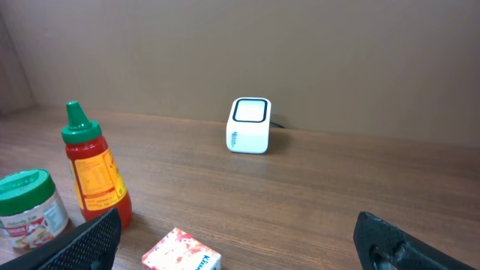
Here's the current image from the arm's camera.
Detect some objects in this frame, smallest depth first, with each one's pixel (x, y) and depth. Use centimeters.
- red and white box: [178, 250]; 27.3 cm
- jar with green lid: [33, 213]; 29.6 cm
- red sauce bottle: [100, 187]; 30.1 cm
- white electronic device: [247, 125]; 51.2 cm

